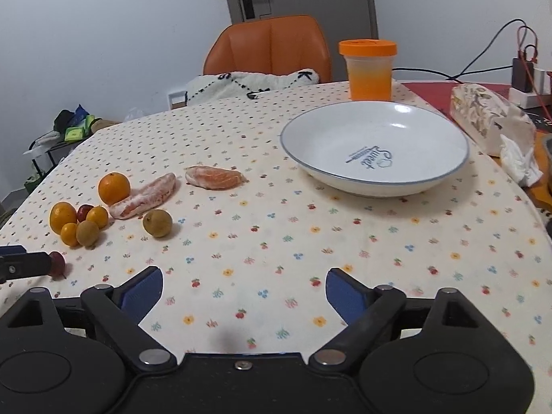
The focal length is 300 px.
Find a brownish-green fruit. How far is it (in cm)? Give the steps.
Location: (158, 222)
Opposite edges: (147, 212), (168, 233)
Span in pixels = sqrt((168 - 147)**2 + (233 - 212)**2) = 30 px
Actual span ~ 2.7 cm
Distance = focal length * actual span / span in pixels = 300 * 2.7 / 30 = 27.0 cm
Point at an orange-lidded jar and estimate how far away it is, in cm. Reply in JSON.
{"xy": [369, 58], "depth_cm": 40.9}
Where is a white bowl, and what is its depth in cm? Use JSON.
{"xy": [369, 148], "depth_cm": 32.4}
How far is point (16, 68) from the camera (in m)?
1.599
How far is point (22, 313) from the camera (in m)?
0.067
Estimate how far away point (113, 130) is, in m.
0.624
